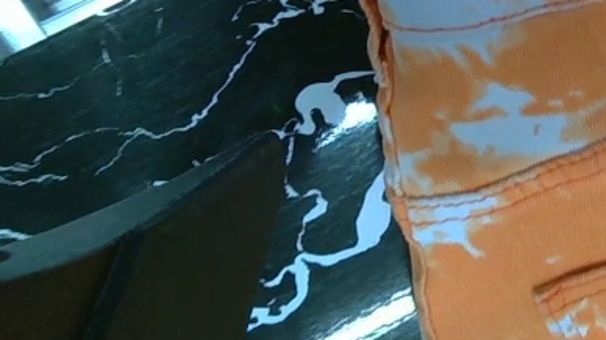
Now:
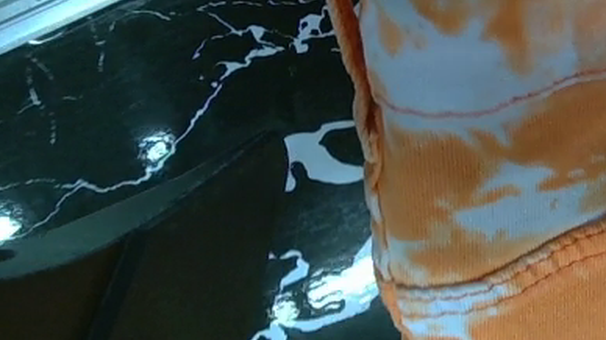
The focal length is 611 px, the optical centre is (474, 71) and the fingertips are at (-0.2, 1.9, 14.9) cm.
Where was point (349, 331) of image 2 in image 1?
[363, 265]
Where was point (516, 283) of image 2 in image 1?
[506, 196]
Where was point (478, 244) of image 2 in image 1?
[472, 155]
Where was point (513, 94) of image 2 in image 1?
[491, 14]
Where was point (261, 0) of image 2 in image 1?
out of view
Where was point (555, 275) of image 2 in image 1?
[542, 193]
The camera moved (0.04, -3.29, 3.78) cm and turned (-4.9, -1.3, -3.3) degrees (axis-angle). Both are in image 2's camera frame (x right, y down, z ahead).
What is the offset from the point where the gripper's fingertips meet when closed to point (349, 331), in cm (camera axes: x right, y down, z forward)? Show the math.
Match in image 1: (363, 265)
Lens distortion: small
Corrected for the turn = (363, 265) rotated by (4.9, 1.3, 3.3) degrees = (370, 202)
Disparity in y = 202 - 331 = -129 px
Pixels from centre = 202 - 71 = 131 px
Depth = (focal length · move down - pixels from centre · move ahead) / disparity = (611 · (-3.29) - 131 · 3.78) / (-129) = (-2010.19 - 495.18) / (-129) = -2505.37 / (-129) = 19.4 cm
Right of the camera = (x - centre x) · depth / focal length = (349 - 474) · 19.4 / 611 = -4.0 cm
Down from the camera = (y - centre y) · depth / focal length = (331 - 71) · 19.4 / 611 = 8.3 cm
From the fingertips = (right, down, depth) - fingertips = (-4.0, 8.3, 19.4) - (-0.2, 1.9, 14.9) = (-3.8, 6.4, 4.5) cm
Would the fingertips close on that exact spot? no
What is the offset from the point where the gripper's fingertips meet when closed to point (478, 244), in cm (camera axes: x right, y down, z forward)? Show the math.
Match in image 1: (472, 155)
Lens distortion: small
Corrected for the turn = (472, 155) rotated by (4.9, 1.3, 3.3) degrees = (483, 102)
Disparity in y = 102 - 244 = -142 px
Pixels from centre = 102 - 71 = 31 px
Depth = (focal length · move down - pixels from centre · move ahead) / disparity = (611 · (-3.29) - 31 · 3.78) / (-142) = (-2010.19 - 117.18) / (-142) = -2127.37 / (-142) = 15.0 cm
Right of the camera = (x - centre x) · depth / focal length = (478 - 474) · 15.0 / 611 = 0.1 cm
Down from the camera = (y - centre y) · depth / focal length = (244 - 71) · 15.0 / 611 = 4.2 cm
From the fingertips = (right, down, depth) - fingertips = (0.1, 4.2, 15.0) - (-0.2, 1.9, 14.9) = (0.3, 2.3, 0.1) cm
Would the fingertips close on that exact spot? maybe
